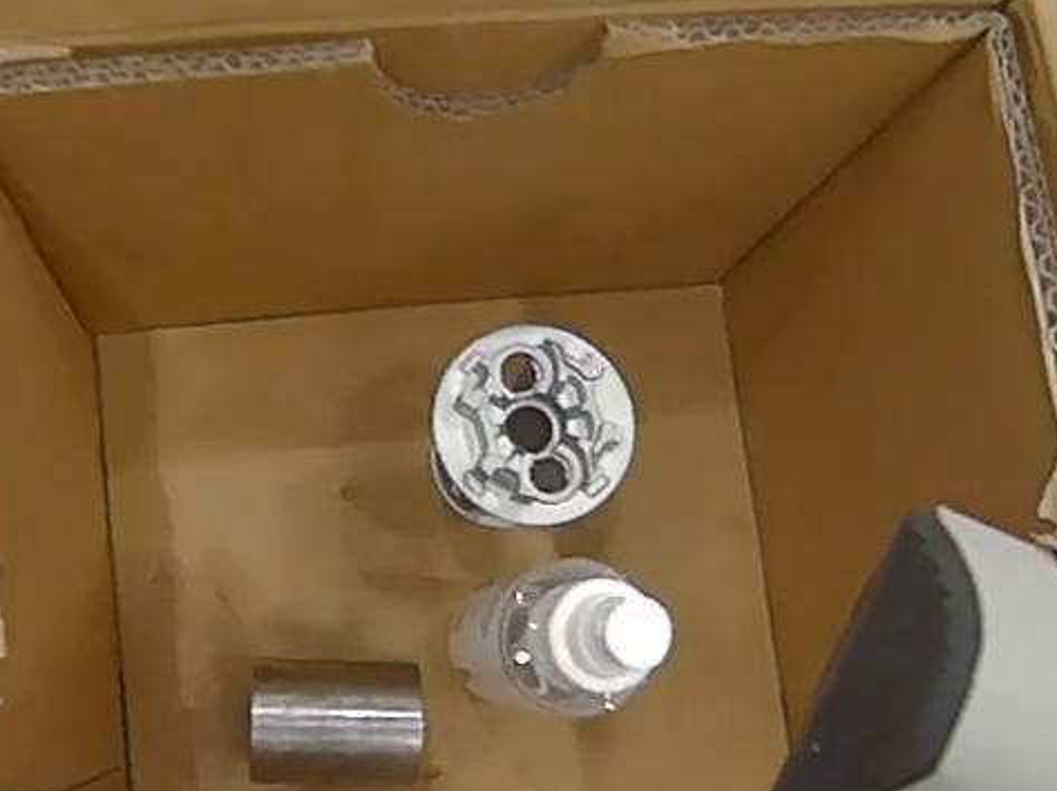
Would you need to add to the short dark steel cylinder near (x=338, y=731)'s x-coordinate to reach the centre's x?
yes

From the camera's view, can you rule out the short dark steel cylinder near (x=338, y=731) being to the right of the white cap near (x=564, y=642)?
yes

